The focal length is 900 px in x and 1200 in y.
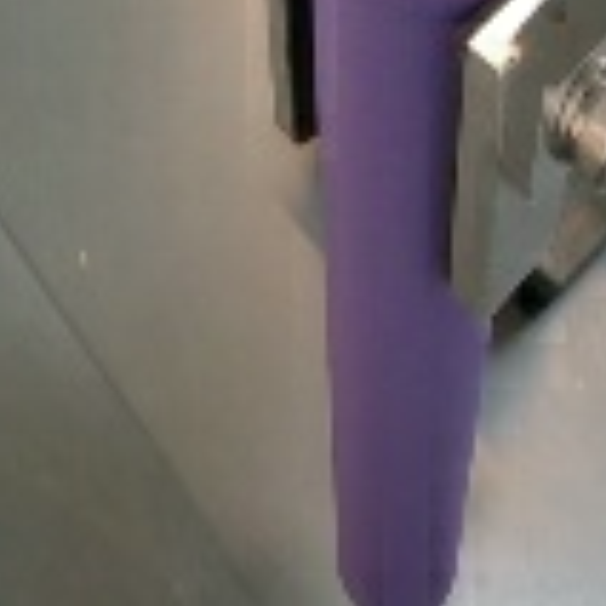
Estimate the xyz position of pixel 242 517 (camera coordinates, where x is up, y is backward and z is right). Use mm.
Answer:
(-54, -302, -20)

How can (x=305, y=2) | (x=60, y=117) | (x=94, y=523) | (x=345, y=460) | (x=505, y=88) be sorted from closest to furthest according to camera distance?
(x=505, y=88), (x=305, y=2), (x=345, y=460), (x=94, y=523), (x=60, y=117)

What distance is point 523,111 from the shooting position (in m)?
0.113

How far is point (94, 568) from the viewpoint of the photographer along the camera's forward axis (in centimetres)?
24.3

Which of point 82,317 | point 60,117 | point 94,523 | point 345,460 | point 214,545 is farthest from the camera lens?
point 60,117

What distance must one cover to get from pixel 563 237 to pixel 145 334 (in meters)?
0.163

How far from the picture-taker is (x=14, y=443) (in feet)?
0.859

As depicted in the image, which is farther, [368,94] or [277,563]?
[277,563]

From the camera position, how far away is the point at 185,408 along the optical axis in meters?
0.322

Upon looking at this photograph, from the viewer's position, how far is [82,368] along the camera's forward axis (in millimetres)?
312

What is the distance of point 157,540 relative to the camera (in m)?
0.268

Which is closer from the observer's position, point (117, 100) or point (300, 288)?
point (300, 288)

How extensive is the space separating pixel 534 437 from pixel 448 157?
7.62 inches

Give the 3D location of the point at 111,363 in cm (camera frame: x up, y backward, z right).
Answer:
(-1.7, -33.3, -7.0)

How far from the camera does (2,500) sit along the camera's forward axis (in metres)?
0.242

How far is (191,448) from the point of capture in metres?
0.315

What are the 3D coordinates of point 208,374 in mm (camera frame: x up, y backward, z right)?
(-20, -329, -34)

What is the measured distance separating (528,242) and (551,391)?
19.7 cm

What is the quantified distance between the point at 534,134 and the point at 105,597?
0.165 metres

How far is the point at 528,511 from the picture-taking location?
0.298m

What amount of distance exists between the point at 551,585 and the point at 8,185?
24.4 centimetres

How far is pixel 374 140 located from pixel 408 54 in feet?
0.046

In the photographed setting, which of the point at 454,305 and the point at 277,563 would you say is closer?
the point at 454,305
